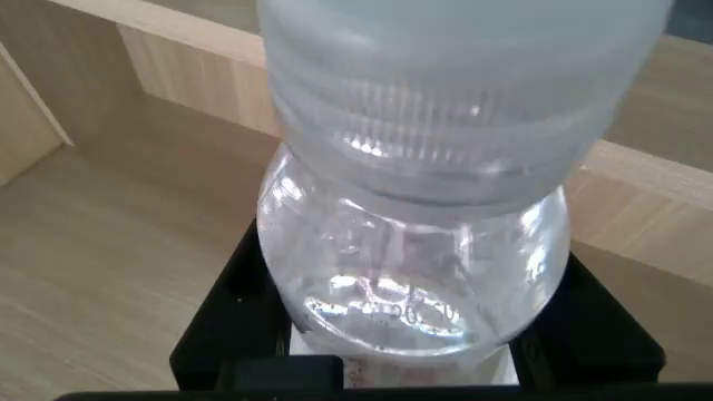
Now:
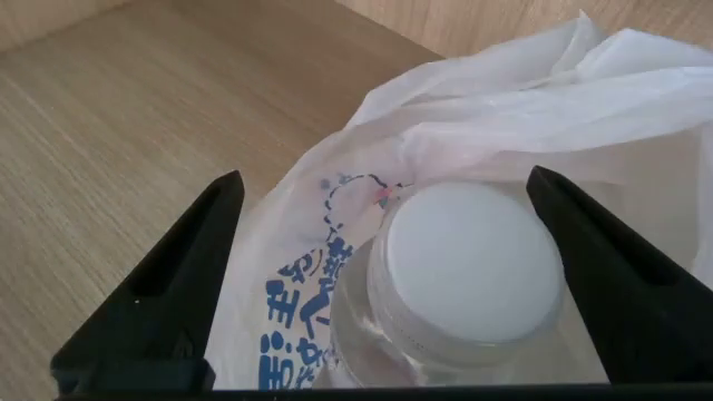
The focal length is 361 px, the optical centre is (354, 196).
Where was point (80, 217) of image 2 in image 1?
[68, 378]
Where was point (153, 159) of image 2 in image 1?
[117, 310]
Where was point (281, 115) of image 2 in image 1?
[212, 244]
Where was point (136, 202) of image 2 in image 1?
[114, 350]
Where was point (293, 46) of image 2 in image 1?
[207, 179]
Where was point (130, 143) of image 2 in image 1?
[92, 301]
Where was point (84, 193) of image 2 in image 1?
[64, 356]
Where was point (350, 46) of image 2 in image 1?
[252, 169]
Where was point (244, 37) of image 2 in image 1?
[164, 180]
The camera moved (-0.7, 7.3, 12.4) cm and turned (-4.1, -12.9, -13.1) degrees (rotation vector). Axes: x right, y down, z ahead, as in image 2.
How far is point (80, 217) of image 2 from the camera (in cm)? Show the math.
Match in image 1: (68, 378)
Lens distortion: small
With the camera's turn undone = (68, 378) rotated by (4.1, 12.9, 13.1) degrees = (162, 275)
Shift in x = 162 - 80 = 82 px
Pixels from centre = 162 - 354 = -192 px
Depth = (focal length · move right - pixels from centre · move ahead) / shift = (361 · (-0.7) - (-192) · 12.4) / 82 = (-252.7 - (-2380.8)) / 82 = 2128.1 / 82 = 26.0 cm
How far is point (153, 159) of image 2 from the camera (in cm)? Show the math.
Match in image 1: (117, 310)
Lens distortion: small
With the camera's turn undone = (117, 310) rotated by (4.1, 12.9, 13.1) degrees = (208, 231)
Shift in y = 231 - 159 = 72 px
Pixels from centre = 231 - 196 = 35 px
Depth = (focal length · move down - pixels from centre · move ahead) / shift = (361 · 7.3 - 35 · 12.4) / 72 = (2635.3 - 434) / 72 = 2201.3 / 72 = 30.6 cm
